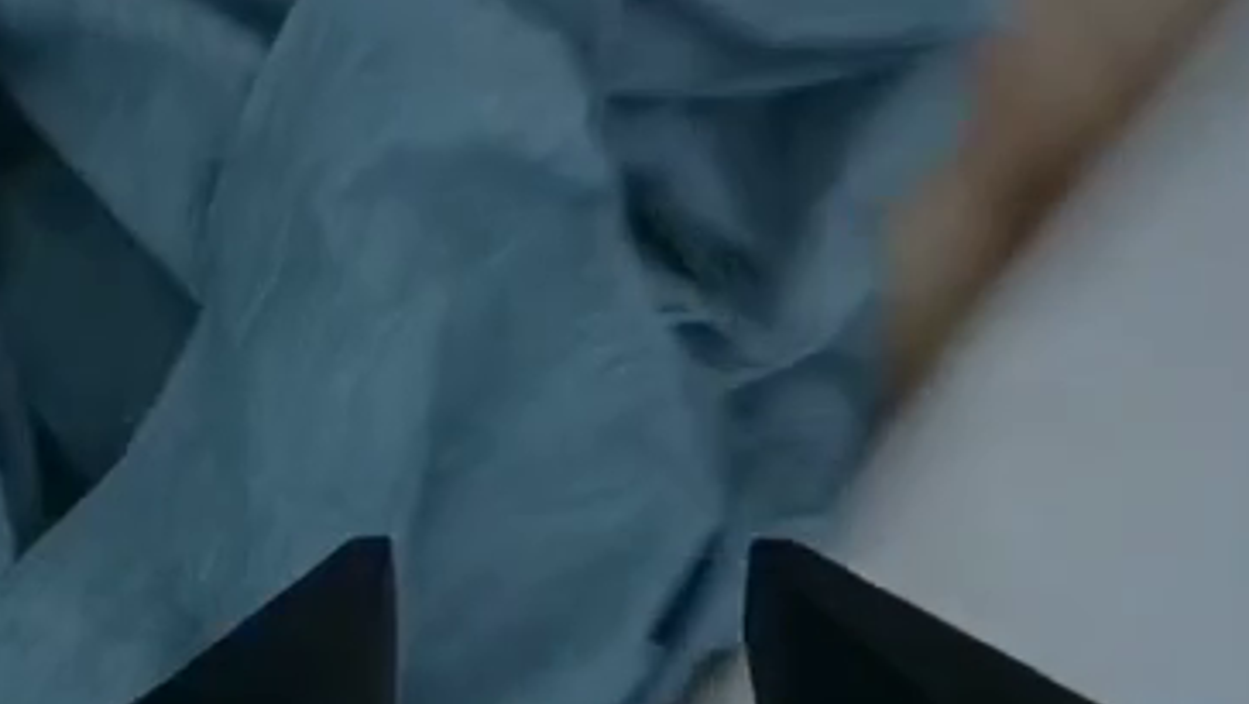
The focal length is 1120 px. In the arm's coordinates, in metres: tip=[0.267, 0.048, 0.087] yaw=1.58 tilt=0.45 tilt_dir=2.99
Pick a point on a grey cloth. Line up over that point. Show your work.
Grey cloth: at (108, 176)
Spot straight below the gripper: (500, 538)
Error right in the image ≈ -0.062 m
Error up in the image ≈ 0.056 m
Image right, in the arm's axes = (cos(yaw), sin(yaw)) = (cos(1.58), sin(1.58)) = (-0.009, 1.000)
Image up, in the arm's axes = (-sin(yaw), cos(yaw)) = (-1.000, -0.009)
Move = error right · image right + error up · image up = -0.062 · (-0.009, 1.000) + 0.056 · (-1.000, -0.009) = (-0.055, -0.063) m
Goal = tip + move = (0.267, 0.048) + (-0.055, -0.063) = (0.212, -0.015) m
Distance to move = √((-0.055)² + (-0.063)²) = 0.084 m
Already lined up (within 0.02 m)? 0.084 ≥ 0.02, so no
